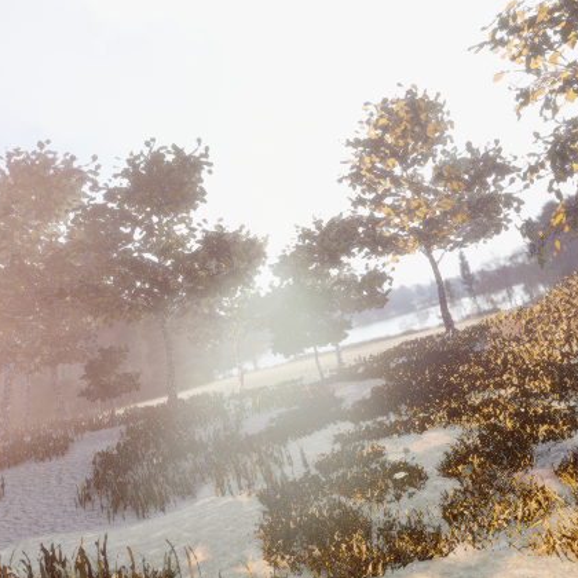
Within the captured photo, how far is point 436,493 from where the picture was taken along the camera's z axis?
13347mm

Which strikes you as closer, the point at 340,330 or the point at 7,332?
the point at 340,330

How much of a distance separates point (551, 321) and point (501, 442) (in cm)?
2705

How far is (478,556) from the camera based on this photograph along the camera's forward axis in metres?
9.87

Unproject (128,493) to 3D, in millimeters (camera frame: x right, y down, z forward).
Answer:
(-7418, 9295, 20818)

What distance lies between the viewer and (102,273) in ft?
156

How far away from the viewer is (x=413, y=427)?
1959cm

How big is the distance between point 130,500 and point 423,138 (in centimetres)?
5142

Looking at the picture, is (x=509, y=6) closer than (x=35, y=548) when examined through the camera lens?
No

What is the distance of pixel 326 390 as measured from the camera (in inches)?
1362

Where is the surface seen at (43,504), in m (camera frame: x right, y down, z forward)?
(-12.47, 10.79, 22.80)

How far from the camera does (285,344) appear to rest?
1456 inches

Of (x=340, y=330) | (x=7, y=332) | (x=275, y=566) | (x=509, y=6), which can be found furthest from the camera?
(x=7, y=332)

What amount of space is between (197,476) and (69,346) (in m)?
41.0

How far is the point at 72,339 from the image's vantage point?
5534 cm

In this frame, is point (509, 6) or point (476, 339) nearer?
point (509, 6)

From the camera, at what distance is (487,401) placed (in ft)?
68.4

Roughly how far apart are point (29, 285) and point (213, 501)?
132ft

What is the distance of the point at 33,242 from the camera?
54659 mm

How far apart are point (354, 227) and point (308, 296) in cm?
2080

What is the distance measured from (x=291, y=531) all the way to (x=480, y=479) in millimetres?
5464

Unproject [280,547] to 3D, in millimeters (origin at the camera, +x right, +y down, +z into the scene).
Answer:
(-257, 6346, 11503)

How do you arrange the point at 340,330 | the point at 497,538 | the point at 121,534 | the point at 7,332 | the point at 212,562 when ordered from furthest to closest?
the point at 7,332
the point at 340,330
the point at 121,534
the point at 212,562
the point at 497,538
